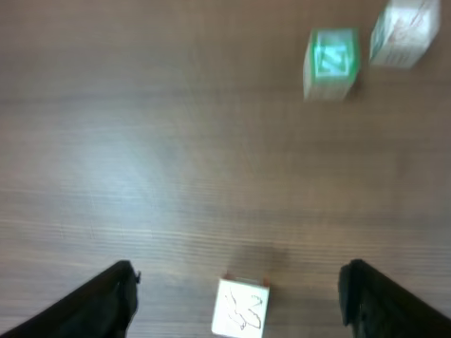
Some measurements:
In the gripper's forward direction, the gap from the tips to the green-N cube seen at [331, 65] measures 14 centimeters.
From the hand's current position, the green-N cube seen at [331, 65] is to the right.
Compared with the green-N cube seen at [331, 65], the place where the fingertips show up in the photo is lower.
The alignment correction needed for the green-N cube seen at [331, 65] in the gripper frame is 6 centimeters right and 4 centimeters up.
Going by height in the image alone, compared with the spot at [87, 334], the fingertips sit higher.
